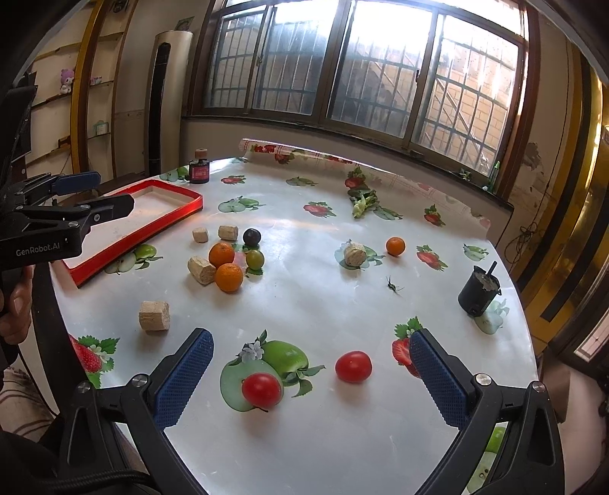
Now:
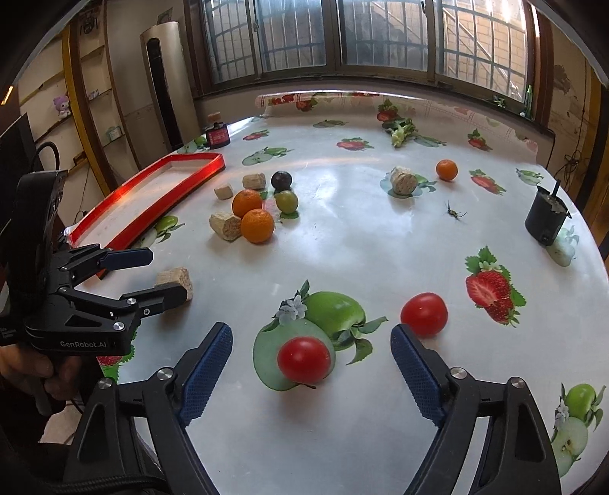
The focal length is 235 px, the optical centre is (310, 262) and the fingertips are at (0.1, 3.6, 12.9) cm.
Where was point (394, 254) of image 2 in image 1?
[337, 318]
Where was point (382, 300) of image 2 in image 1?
[323, 353]
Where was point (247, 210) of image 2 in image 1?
[223, 262]
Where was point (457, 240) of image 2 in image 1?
[391, 310]
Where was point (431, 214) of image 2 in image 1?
[373, 286]
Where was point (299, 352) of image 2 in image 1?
[259, 383]
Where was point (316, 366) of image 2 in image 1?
[271, 396]
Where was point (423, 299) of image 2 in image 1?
[353, 356]
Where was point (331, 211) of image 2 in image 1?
[290, 274]
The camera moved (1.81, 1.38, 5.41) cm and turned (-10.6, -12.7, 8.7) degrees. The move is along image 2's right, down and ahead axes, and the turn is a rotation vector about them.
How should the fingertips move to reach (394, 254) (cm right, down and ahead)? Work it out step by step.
Match in image 1: (337, 318)
Lens distortion: too large to triangulate
Depth ≈ 21.3 cm
Right of the camera ≈ 8.0 cm
Down from the camera ≈ -0.7 cm
Offset = (right, down, depth) - fingertips = (8.0, -0.7, 21.3) - (0.1, 3.6, 12.9) = (7.9, -4.3, 8.4) cm
If I closed now, would that point be between the fingertips? no
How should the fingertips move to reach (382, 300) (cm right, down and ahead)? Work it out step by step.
Match in image 1: (323, 353)
Lens distortion: small
Corrected for the turn = (323, 353) rotated by (10.6, 12.7, -8.7) degrees = (385, 302)
Shift in x = 385 - 382 = 3 px, too small to triangulate
Depth ≈ 18.0 cm
Right of the camera ≈ 5.8 cm
Down from the camera ≈ 3.1 cm
Offset = (right, down, depth) - fingertips = (5.8, 3.1, 18.0) - (0.1, 3.6, 12.9) = (5.7, -0.5, 5.1) cm
If I closed now, would that point be between the fingertips? no
